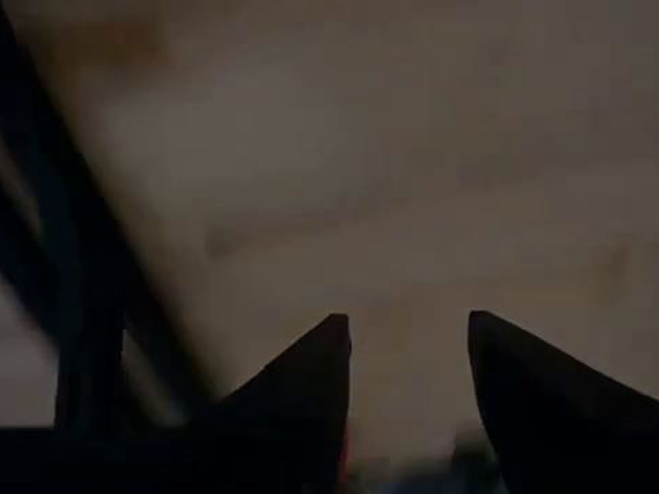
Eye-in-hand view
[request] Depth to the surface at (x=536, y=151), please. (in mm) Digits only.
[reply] 220
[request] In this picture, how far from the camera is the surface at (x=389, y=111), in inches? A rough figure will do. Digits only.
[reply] 9
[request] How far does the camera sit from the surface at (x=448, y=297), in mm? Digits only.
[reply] 261
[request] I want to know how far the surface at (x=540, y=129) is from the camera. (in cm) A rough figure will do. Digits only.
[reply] 22
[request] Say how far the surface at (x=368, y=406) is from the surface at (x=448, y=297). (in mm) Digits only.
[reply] 101
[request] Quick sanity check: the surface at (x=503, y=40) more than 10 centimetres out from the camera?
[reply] yep
